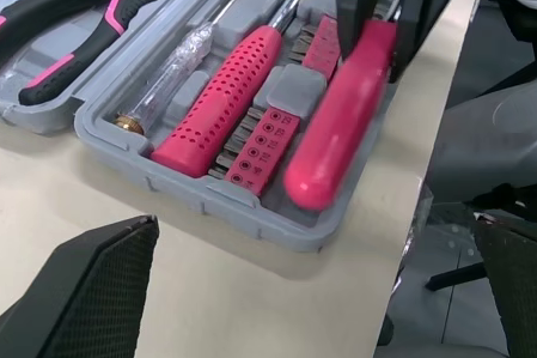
The breadth of the dotted pink handle @ <194, 143> is about 2 cm.
The depth at the dotted pink handle @ <194, 143> is 20 cm.
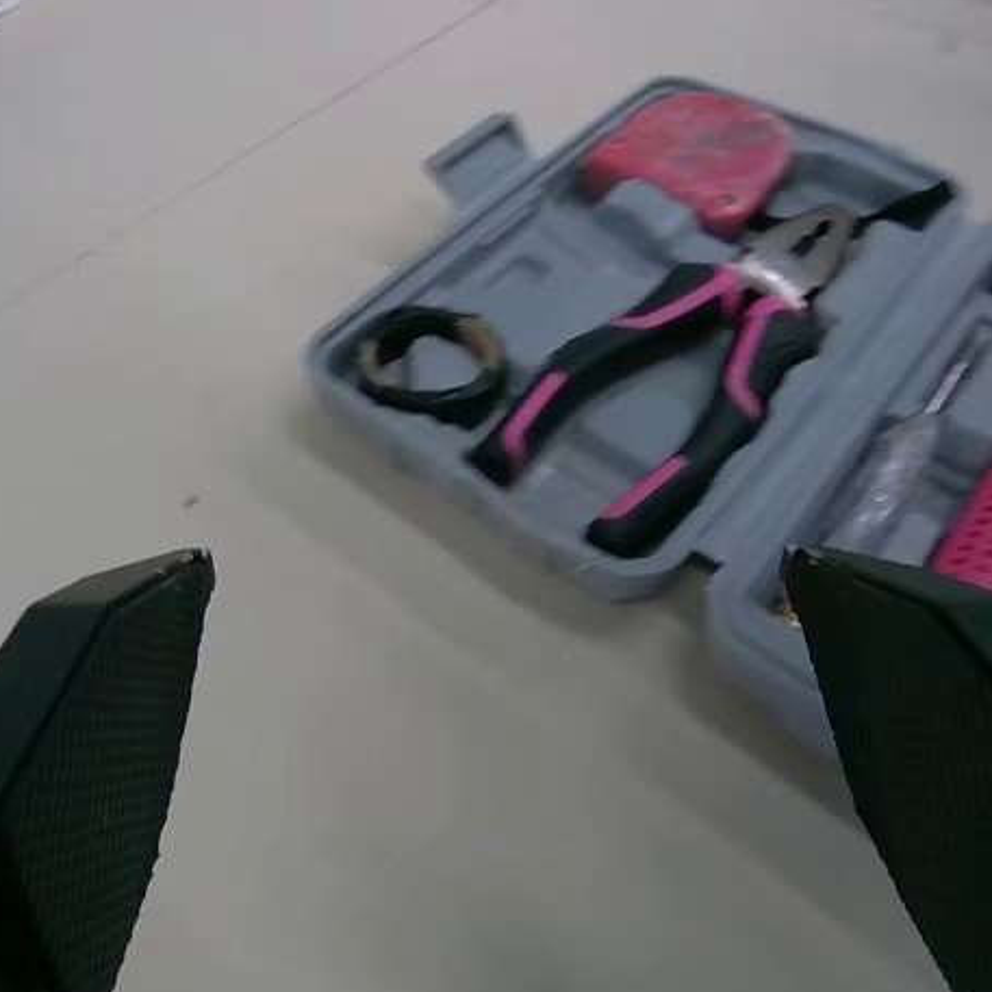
The breadth of the black tape roll is about 4 cm.
The depth at the pink-and-black pliers is 25 cm.
